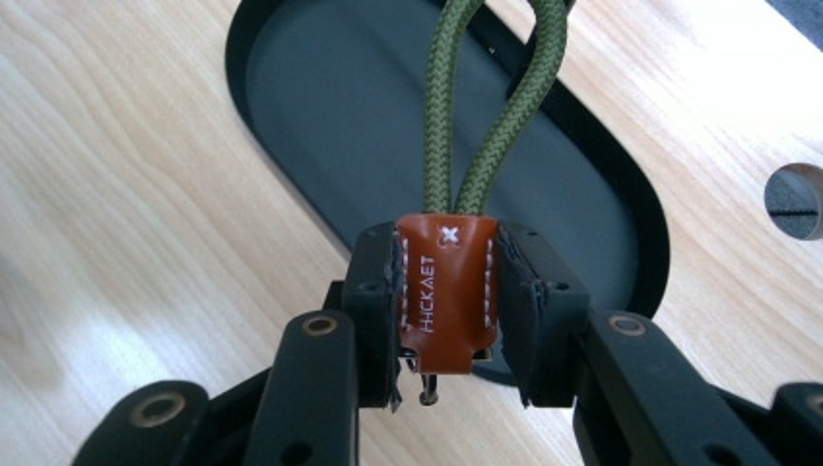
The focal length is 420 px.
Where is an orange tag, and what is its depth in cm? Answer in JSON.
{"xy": [447, 311], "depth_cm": 8.8}
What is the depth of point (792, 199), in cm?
26.2
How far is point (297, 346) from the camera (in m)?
0.064
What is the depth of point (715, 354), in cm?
24.8
